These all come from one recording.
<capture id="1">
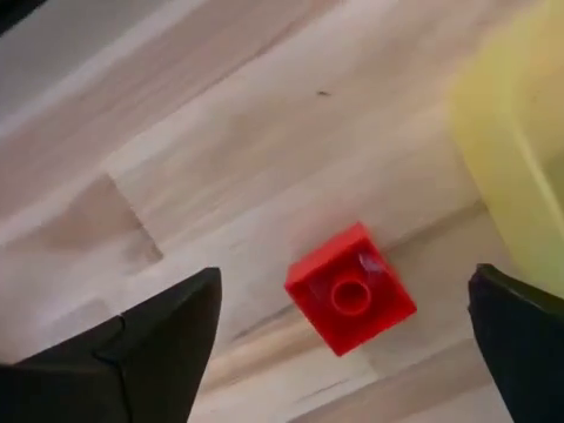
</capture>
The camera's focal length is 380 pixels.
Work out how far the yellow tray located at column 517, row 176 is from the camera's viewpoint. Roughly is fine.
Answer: 13 cm
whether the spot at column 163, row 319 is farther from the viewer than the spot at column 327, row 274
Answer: Nope
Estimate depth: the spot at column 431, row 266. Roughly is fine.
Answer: 14 cm
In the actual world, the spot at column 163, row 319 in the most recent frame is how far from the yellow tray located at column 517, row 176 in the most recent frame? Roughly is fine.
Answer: 12 cm
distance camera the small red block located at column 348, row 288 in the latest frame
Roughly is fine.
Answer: 13 cm
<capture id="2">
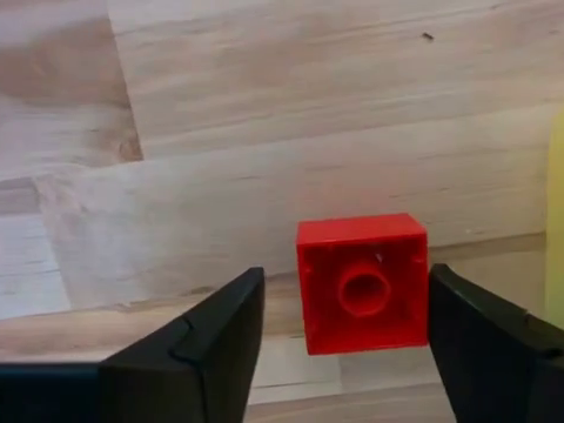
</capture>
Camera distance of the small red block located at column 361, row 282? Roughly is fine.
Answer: 10 cm
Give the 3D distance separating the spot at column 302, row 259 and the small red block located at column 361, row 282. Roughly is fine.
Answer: 2 cm
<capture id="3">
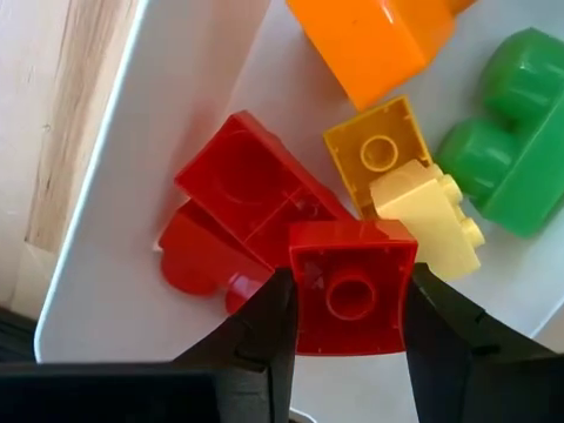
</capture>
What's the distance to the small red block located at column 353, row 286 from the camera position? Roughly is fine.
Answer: 10 cm
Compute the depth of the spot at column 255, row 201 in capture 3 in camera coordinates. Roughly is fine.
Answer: 12 cm
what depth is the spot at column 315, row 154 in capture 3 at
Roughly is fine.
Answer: 16 cm
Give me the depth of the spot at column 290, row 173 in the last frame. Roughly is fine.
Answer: 12 cm
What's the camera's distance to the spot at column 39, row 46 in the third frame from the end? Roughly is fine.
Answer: 14 cm
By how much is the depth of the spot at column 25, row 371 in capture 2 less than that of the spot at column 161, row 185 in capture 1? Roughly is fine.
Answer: 11 cm
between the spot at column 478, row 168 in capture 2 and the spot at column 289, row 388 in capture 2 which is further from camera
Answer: The spot at column 289, row 388 in capture 2
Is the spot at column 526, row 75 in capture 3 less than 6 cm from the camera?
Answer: Nope
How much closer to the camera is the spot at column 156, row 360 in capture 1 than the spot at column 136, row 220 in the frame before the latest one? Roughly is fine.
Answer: 5 cm
